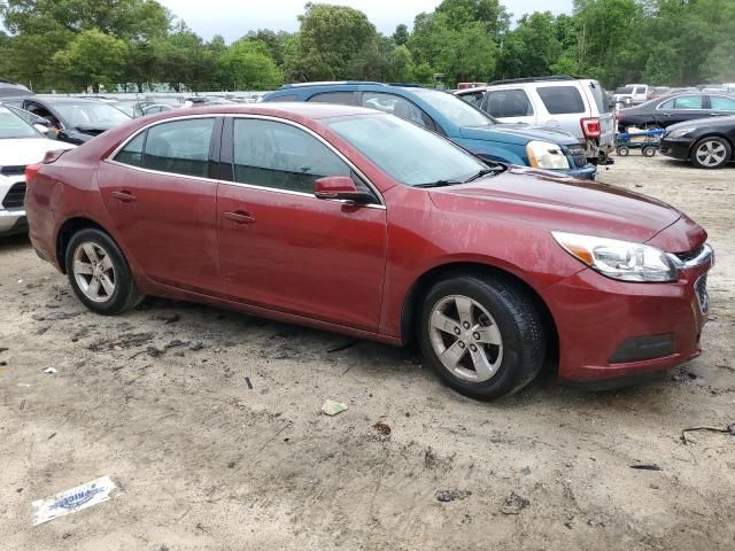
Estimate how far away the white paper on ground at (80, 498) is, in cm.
279.9
